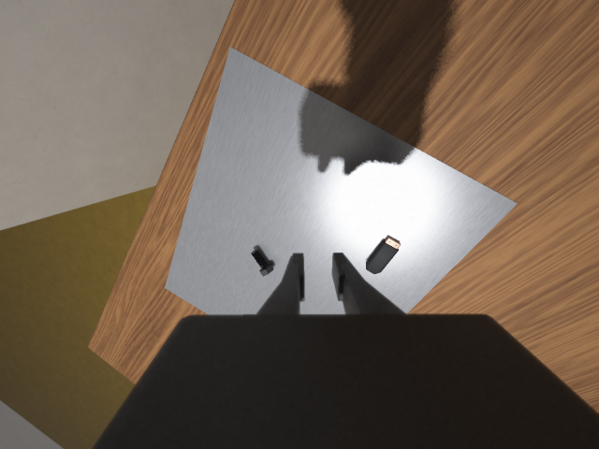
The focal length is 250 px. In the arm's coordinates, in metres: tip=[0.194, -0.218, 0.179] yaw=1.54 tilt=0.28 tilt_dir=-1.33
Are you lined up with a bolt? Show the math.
Bolt: at (262, 262)
Where the gripper would land: (341, 203)
Error right in the picture ≈ -0.089 m
Error up in the picture ≈ -0.076 m
Picture right, in the arm's axes = (cos(yaw), sin(yaw)) = (cos(1.54), sin(1.54)) = (0.031, 1.000)
Picture up, in the arm's axes = (-sin(yaw), cos(yaw)) = (-1.000, 0.031)
Move = error right × picture right + error up × picture up = -0.089 × (0.031, 1.000) + (-0.076) × (-1.000, 0.031) = (0.073, -0.091) m
New position = tip + move = (0.194, -0.218) + (0.073, -0.091) = (0.267, -0.309) m
Length of the move = √(0.073² + (-0.091)²) = 0.117 m
Lined up (within 0.02 m)? 0.117 ≥ 0.02, so no
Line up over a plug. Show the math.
Plug: at (382, 255)
Where the gripper would land: (341, 203)
Error right in the picture ≈ 0.045 m
Error up in the picture ≈ -0.050 m
Picture right, in the arm's axes = (cos(yaw), sin(yaw)) = (cos(1.54), sin(1.54)) = (0.031, 1.000)
Picture up, in the arm's axes = (-sin(yaw), cos(yaw)) = (-1.000, 0.031)
Move = error right × picture right + error up × picture up = 0.045 × (0.031, 1.000) + (-0.050) × (-1.000, 0.031) = (0.051, 0.043) m
New position = tip + move = (0.194, -0.218) + (0.051, 0.043) = (0.245, -0.175) m
Length of the move = √(0.051² + 0.043²) = 0.067 m
Lined up already (within 0.02 m)? 0.067 ≥ 0.02, so no
